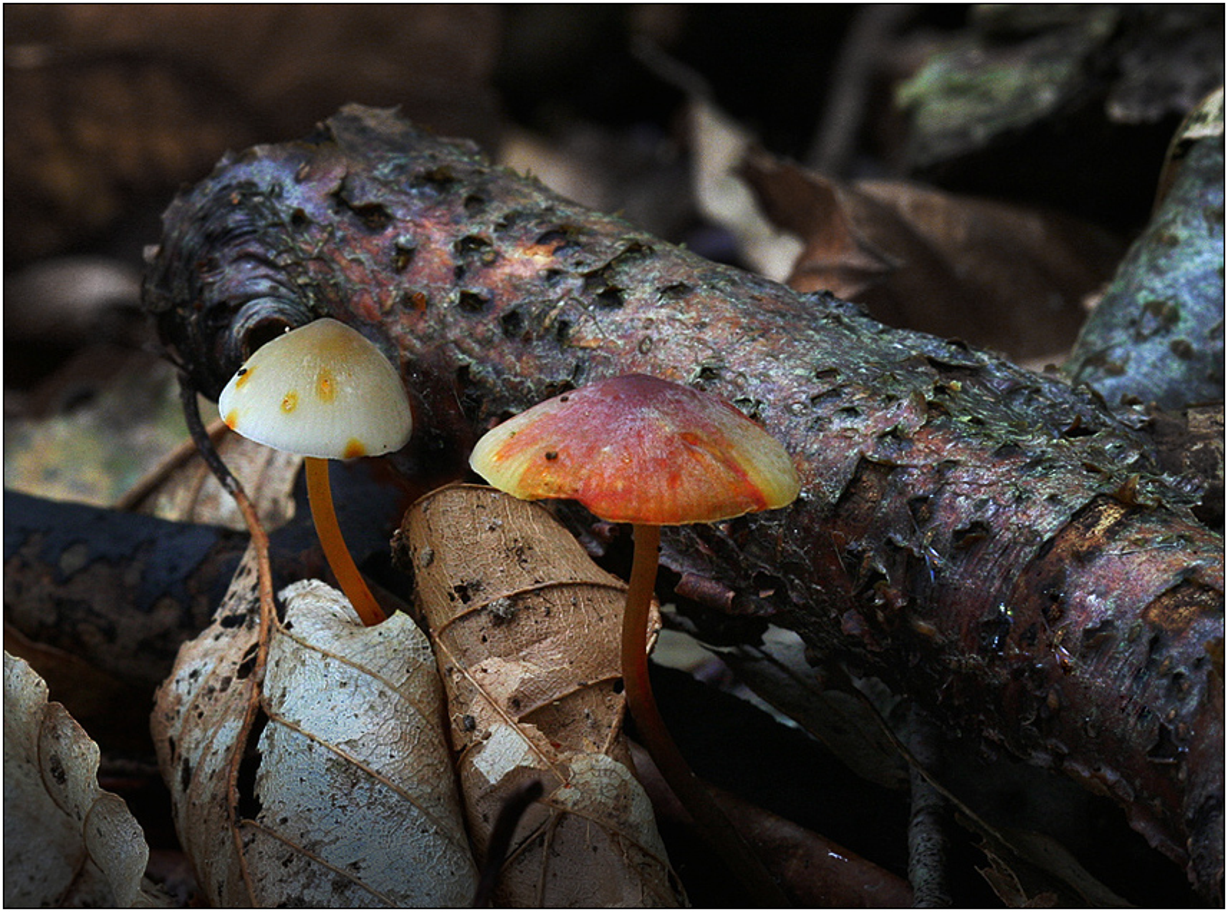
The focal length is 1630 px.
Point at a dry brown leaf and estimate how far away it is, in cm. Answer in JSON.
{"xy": [535, 697], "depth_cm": 16.8}
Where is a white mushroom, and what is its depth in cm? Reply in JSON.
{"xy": [321, 421], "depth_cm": 15.8}
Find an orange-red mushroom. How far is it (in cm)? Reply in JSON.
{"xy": [646, 490], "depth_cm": 14.6}
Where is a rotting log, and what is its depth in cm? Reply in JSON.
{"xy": [876, 433], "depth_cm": 17.3}
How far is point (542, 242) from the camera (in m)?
0.201
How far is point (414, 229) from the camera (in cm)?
20.5
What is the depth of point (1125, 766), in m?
0.155
